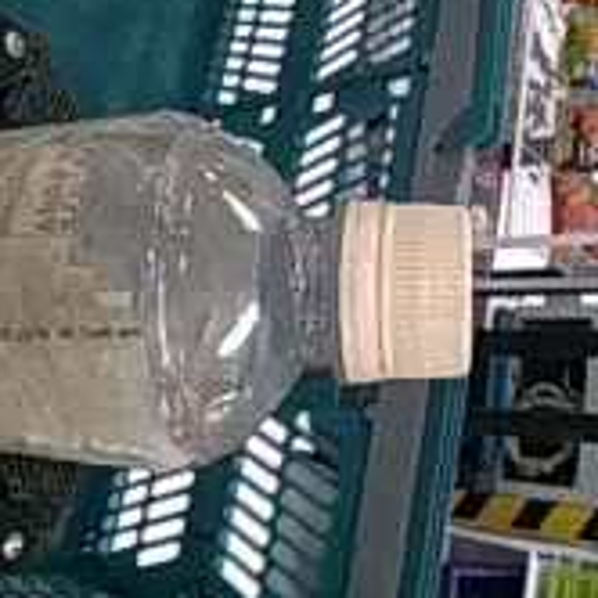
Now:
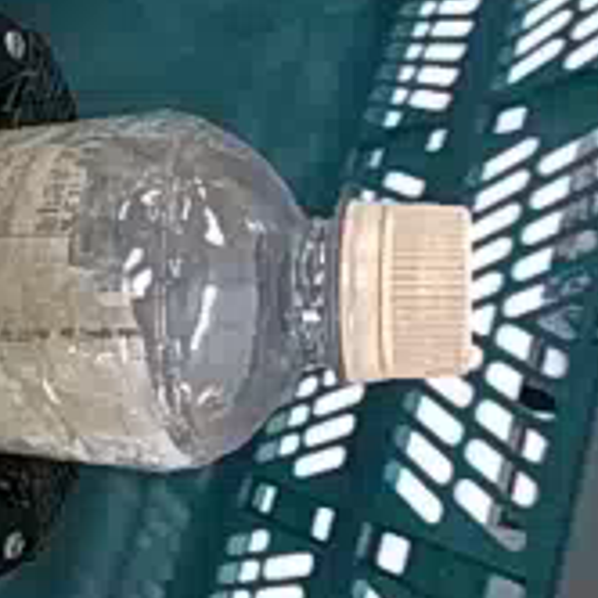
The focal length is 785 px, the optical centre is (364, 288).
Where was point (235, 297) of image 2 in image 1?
moved
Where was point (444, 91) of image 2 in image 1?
[271, 80]
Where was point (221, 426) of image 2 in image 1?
moved
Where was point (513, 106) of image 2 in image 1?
[324, 92]
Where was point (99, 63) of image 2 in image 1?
hidden
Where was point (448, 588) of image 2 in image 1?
[311, 398]
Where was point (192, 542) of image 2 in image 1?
hidden
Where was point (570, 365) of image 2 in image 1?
hidden
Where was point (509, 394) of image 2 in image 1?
hidden
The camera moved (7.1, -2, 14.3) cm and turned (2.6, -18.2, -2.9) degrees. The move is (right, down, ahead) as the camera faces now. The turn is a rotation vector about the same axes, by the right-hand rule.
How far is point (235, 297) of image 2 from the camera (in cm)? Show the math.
In image 1: it moved, so can't triangulate
Depth ≈ 13.0 cm
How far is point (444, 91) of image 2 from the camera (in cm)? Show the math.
In image 1: (271, 80)
Lens distortion: small
Corrected for the turn = (271, 80) rotated by (-2.6, 18.2, 2.9) degrees = (532, 117)
Parallax in x = 532 - 444 = 88 px
Pixels from centre = 532 - 364 = 168 px
Depth = (focal length × move right - pixels from centre × move ahead) / parallax = (785 × 7.1 - 168 × 14.3) / 88 = (5573.5 - 2402.4) / 88 = 3171.1 / 88 = 36.0 cm
